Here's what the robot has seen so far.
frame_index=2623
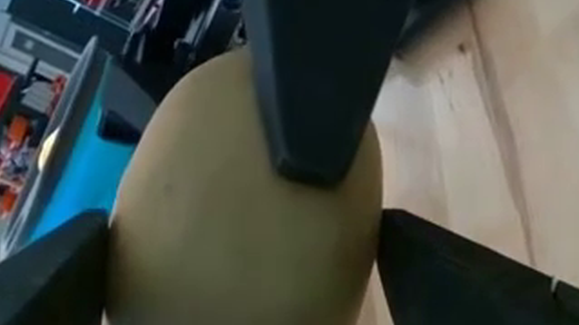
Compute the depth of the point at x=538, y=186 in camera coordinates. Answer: It's 34.5 centimeters away.
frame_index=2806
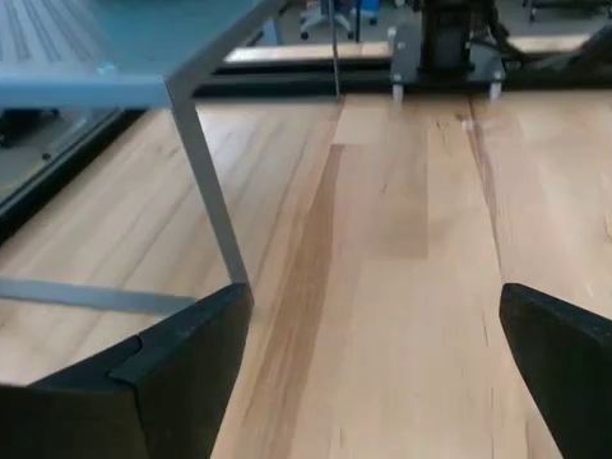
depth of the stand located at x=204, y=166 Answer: Close to 19.3 centimeters.
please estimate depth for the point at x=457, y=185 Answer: Roughly 33.4 centimeters.
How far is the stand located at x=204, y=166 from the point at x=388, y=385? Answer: Around 14.4 centimeters, point to point.
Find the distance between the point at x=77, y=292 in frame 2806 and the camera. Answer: That's 30.0 centimeters.
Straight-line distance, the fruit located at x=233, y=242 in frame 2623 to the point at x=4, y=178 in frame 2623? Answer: ~333.5 centimeters
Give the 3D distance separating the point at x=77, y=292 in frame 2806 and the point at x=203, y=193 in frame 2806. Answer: I get 16.5 centimeters.
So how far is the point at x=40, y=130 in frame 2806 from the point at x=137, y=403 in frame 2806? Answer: Roughly 312.4 centimeters in a straight line.
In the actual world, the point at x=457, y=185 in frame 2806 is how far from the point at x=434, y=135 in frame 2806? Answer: That's roughly 8.4 centimeters.
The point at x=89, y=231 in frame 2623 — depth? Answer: 9.1 centimeters.
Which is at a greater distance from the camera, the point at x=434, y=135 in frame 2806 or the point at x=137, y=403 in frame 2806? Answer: The point at x=434, y=135 in frame 2806 is the more distant one.
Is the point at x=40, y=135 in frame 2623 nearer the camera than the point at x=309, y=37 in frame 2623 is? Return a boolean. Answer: false
